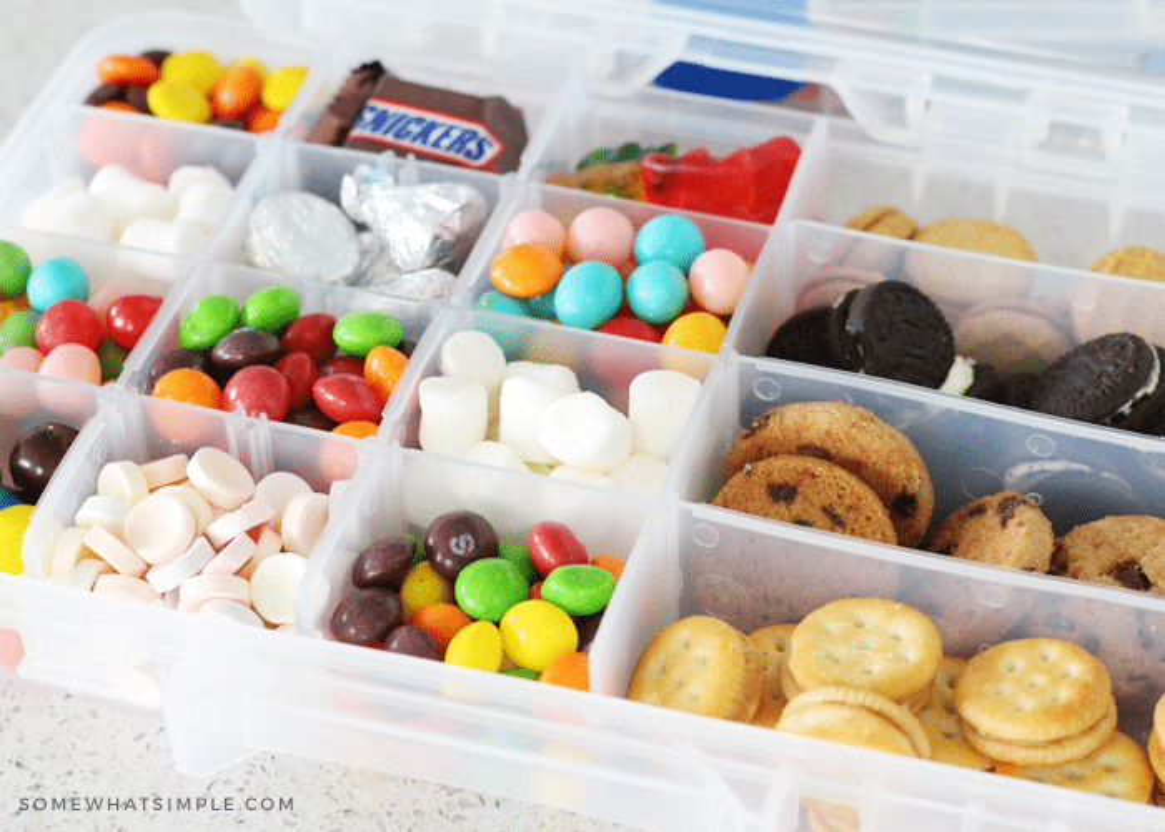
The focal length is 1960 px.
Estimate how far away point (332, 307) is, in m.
0.414
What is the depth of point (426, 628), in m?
0.354
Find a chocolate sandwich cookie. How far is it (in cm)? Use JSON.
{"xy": [894, 335], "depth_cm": 39.1}
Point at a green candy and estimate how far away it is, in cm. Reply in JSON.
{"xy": [578, 588], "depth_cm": 34.7}
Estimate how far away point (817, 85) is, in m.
0.469
